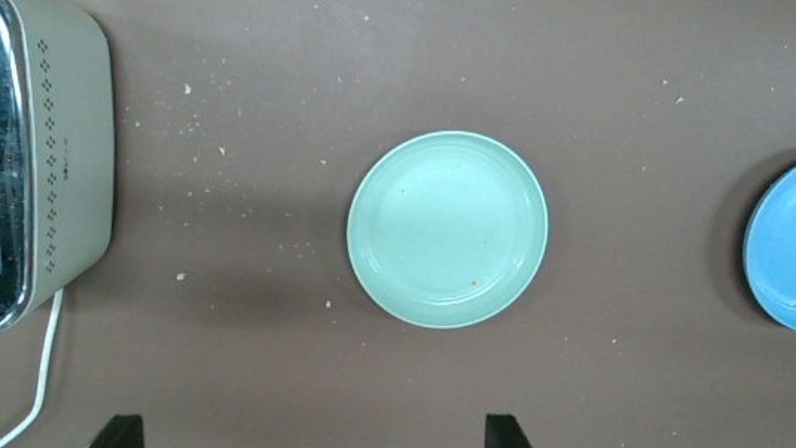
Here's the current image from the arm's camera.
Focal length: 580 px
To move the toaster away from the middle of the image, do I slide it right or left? Left
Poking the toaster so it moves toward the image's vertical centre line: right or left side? Left
